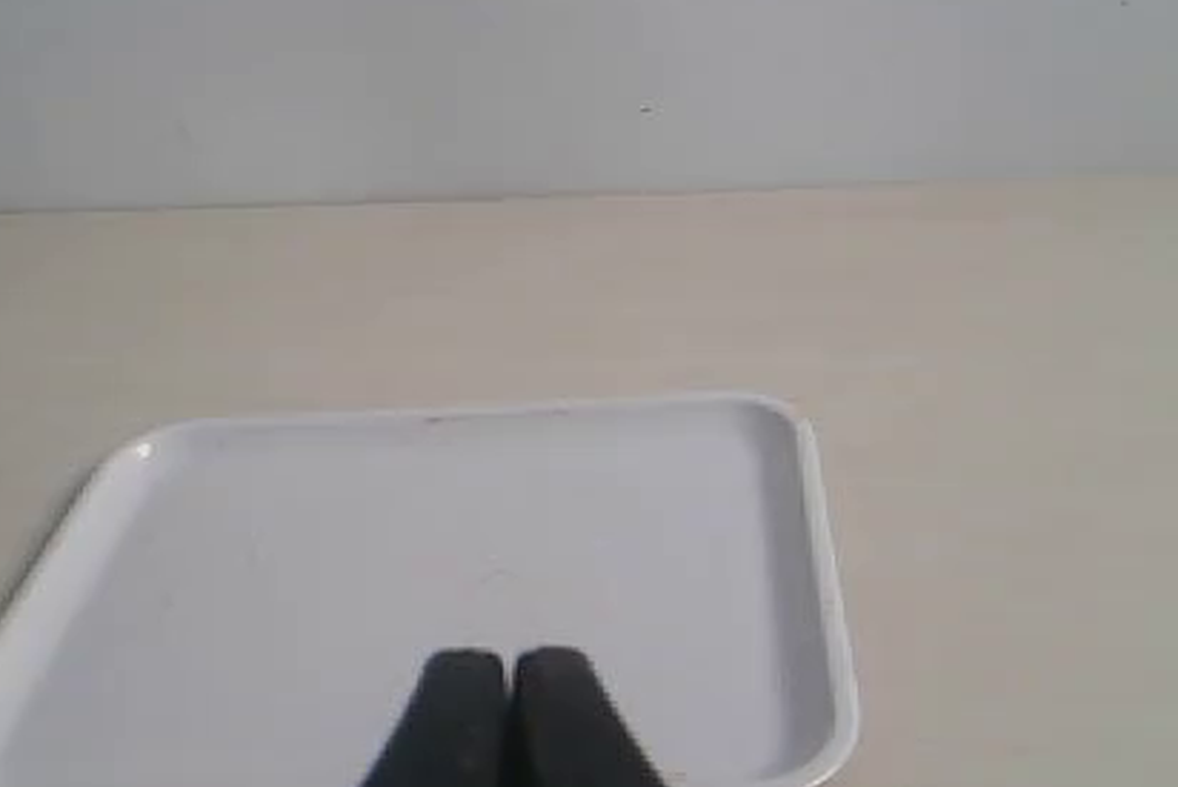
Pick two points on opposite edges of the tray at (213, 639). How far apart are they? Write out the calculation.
Actual size ≈ 26.2 cm
Opposite edges: (4, 615), (839, 600)
Size in pixels = √((839 - 4)² + (615 - 600)²) = 835 px
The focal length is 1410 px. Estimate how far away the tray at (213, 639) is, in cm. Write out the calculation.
Depth = focal length × actual size / size in pixels = 1410 × 26.2 / 835 = 44.2 cm
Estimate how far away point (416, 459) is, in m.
0.514
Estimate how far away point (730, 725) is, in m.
0.383
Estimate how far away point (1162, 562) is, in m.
0.420
